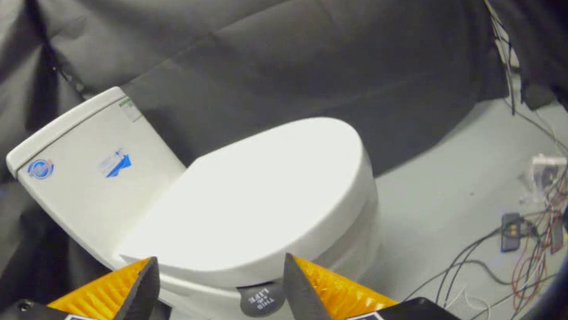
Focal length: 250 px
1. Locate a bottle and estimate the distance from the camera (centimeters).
Not found.
2. Find the grey floor and give the pixel.
<446, 185>
3. Please give distance of pixel <141, 33> from pixel <423, 176>. Round it.
82 cm.
4. Depth estimate for the black cloth wall near <267, 29>, please. Round it.
51 cm.
